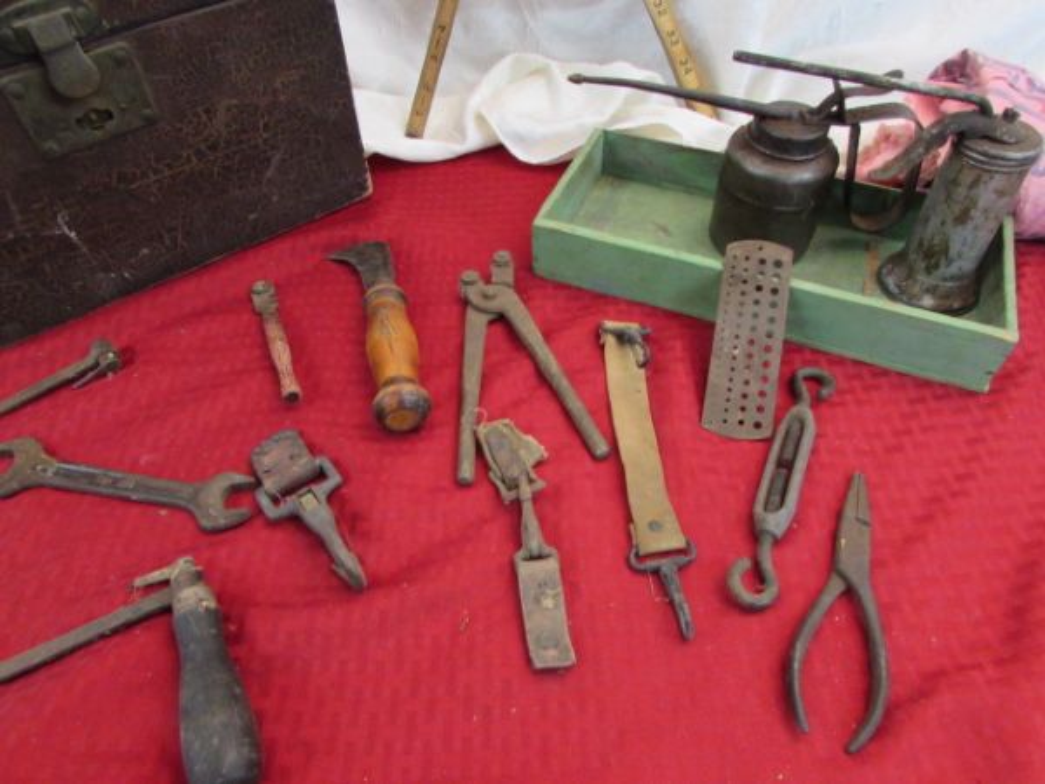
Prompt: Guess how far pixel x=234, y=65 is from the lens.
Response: 78.2 cm from the camera.

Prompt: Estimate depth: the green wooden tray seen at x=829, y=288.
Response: That's 75.7 cm.

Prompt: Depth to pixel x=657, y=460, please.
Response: About 71.1 cm.

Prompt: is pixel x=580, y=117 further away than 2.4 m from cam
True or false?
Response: False

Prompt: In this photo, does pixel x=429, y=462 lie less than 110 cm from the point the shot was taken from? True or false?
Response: True

